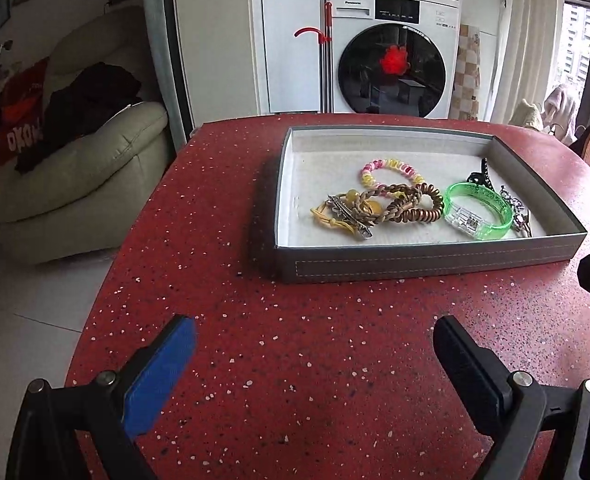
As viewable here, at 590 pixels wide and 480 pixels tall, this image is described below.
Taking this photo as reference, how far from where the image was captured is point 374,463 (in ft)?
0.366

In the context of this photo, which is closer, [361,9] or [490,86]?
[361,9]

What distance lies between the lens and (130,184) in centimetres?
77.4

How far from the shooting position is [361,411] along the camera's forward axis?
13.6 centimetres

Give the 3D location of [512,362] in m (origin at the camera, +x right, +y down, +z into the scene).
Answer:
(0.142, 0.083, 0.137)

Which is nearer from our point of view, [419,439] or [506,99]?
[419,439]

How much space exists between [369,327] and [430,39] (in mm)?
1288

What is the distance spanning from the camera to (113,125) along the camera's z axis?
0.727 metres

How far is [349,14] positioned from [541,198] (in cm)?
107.9

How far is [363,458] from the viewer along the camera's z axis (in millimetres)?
115

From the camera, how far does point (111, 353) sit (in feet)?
0.555

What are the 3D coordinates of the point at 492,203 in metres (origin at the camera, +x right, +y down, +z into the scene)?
(0.203, -0.037, 0.245)

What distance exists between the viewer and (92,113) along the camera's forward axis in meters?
0.799

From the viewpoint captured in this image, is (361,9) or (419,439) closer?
(419,439)

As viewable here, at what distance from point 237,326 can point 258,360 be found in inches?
1.16

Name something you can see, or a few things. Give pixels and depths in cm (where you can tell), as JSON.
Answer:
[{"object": "red speckled table", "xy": [312, 382], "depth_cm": 15.1}, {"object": "cream sofa", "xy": [78, 177], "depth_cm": 68.4}, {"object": "brown coil hair tie", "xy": [419, 205]}, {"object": "pink-and-yellow bead bracelet", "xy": [391, 170]}, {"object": "metal clip", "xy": [346, 212], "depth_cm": 24.3}, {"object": "green bangle", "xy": [479, 210]}]

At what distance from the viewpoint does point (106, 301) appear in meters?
0.204

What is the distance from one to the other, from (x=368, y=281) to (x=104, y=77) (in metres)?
1.292
